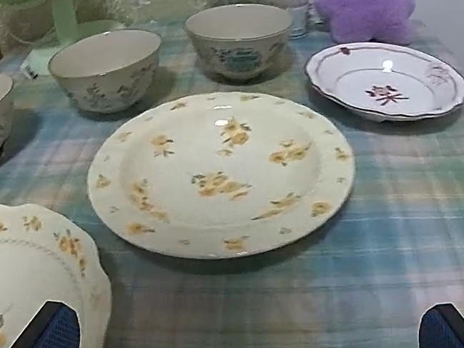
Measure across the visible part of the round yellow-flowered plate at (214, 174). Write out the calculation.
Physical span ≈ 20.5 cm
Edge pixels: (89, 175), (354, 175)
Apparent span = 354 − 89 = 265 px
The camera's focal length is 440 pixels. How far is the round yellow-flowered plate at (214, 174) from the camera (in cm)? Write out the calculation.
Distance = focal length × physical span ÷ apparent span = 440 × 20.5 ÷ 265 = 34.0 cm
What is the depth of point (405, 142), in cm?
40.7
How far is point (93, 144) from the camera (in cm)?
42.9
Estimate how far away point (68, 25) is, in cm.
59.7
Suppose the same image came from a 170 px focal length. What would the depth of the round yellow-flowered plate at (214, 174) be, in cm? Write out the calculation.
Distance = focal length × physical span ÷ apparent span = 170 × 20.5 ÷ 265 = 13.2 cm
